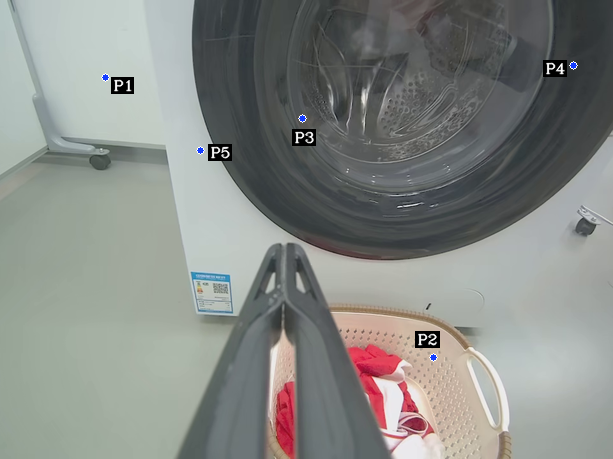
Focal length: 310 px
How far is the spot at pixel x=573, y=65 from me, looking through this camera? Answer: approx. 14.5 in
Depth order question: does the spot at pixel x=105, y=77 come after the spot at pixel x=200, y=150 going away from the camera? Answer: yes
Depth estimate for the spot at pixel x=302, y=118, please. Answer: approx. 15.6 in
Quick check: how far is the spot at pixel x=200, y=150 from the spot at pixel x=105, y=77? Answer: approx. 32.6 in
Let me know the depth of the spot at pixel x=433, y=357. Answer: approx. 20.2 in
